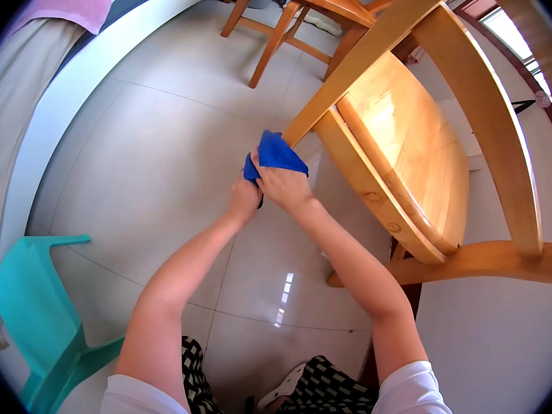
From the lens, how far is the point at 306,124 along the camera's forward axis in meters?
0.282

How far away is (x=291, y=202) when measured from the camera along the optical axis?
0.356m

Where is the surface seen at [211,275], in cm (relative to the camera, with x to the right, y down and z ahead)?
(-17.7, 18.8, 54.5)

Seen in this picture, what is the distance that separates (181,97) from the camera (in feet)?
2.023

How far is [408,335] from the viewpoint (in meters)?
0.213

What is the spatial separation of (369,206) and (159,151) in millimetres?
578

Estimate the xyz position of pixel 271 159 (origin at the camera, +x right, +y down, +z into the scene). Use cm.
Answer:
(-0.7, -7.5, 33.7)

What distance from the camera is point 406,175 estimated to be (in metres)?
0.269

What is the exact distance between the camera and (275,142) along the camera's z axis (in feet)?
1.083

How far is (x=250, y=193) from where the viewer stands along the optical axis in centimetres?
42.7

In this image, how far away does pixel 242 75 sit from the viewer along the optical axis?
73.5 cm

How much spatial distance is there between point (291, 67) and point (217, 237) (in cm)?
82.2

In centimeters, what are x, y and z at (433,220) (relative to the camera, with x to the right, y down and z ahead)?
(25.2, 2.1, 27.4)

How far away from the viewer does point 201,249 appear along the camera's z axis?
323 mm
